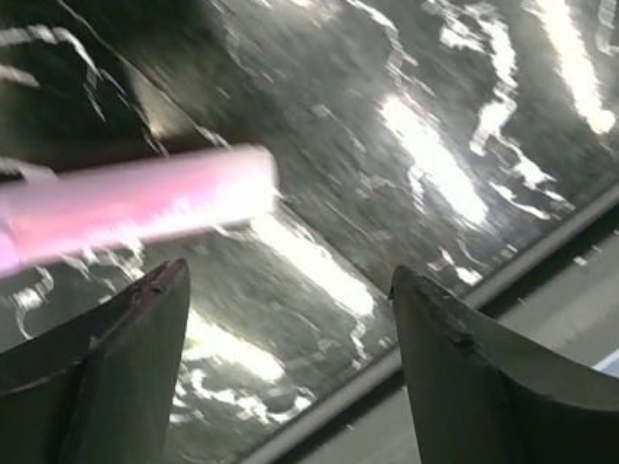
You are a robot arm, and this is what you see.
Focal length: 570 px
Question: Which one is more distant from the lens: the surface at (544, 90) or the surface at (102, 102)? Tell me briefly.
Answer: The surface at (544, 90), I'd say.

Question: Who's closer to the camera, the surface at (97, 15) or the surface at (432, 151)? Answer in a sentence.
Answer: The nearer one is the surface at (97, 15).

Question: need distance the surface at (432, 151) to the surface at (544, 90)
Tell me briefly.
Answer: About 1.8 inches.

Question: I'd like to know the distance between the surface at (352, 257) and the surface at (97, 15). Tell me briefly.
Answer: Around 5.1 inches, point to point.

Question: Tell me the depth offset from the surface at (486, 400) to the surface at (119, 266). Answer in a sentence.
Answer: The gap is 4.3 inches.

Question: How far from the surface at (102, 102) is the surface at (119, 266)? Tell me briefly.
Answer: Best guess: 2.4 inches.

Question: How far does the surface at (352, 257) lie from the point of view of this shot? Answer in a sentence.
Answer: I'd estimate 8.8 inches.

